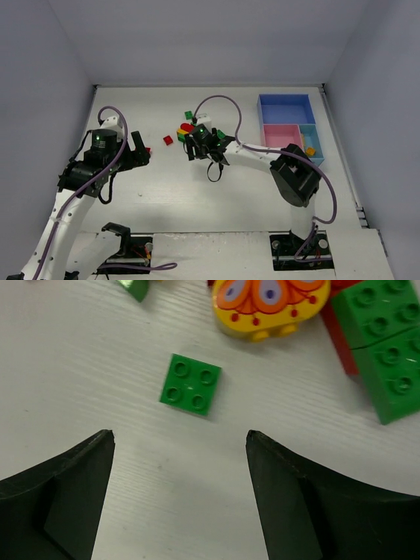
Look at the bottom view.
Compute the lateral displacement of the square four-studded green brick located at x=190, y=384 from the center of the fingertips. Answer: 0.3 inches to the right to line up with the square four-studded green brick located at x=190, y=384.
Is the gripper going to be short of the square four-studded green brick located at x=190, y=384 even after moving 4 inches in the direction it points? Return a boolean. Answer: false
